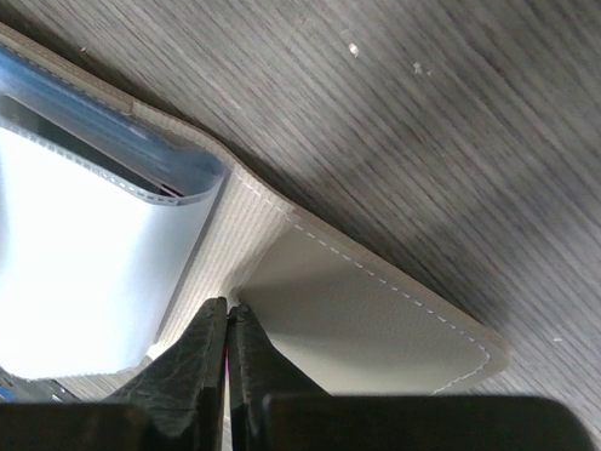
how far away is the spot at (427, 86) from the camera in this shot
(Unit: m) ~0.097 m.
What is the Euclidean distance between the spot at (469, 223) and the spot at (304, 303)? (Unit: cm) ~4.7 cm.
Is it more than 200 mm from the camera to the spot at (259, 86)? No.
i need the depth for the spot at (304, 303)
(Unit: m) ~0.137 m.
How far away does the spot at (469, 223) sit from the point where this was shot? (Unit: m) ~0.112 m.
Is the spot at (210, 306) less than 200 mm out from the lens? Yes.
